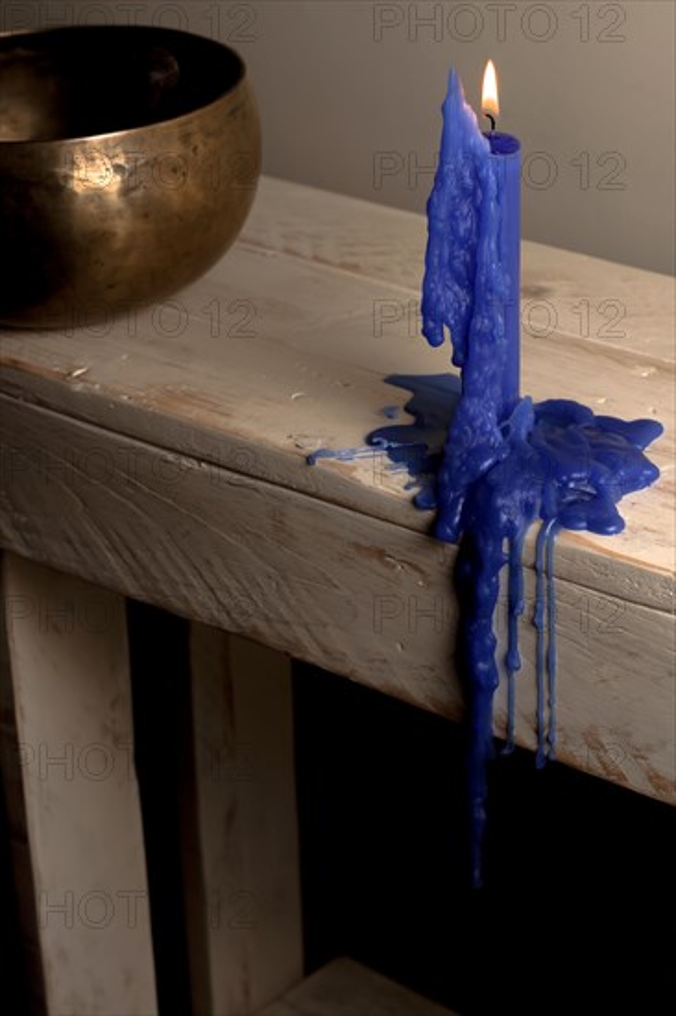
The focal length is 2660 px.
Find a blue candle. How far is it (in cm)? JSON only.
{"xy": [505, 438], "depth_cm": 114.2}
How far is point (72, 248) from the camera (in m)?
1.23
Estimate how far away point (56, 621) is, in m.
1.44
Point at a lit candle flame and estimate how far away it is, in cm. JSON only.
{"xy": [490, 91], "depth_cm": 109.8}
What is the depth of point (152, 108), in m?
1.35
